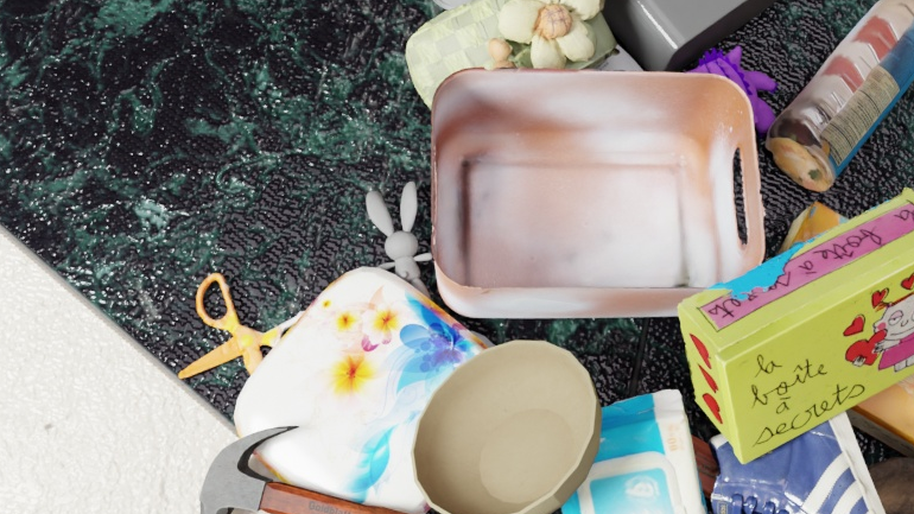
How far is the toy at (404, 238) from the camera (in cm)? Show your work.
Opposite edges: (405, 184), (427, 293)
Actual size ≈ 9.7 cm
Size in pixels = √((427 − 405)² + (293 − 184)²) = 111 px
Focal length ≈ 1090 px
Distance = focal length × actual size ÷ size in pixels = 1090 × 9.7 ÷ 111 = 95.3 cm
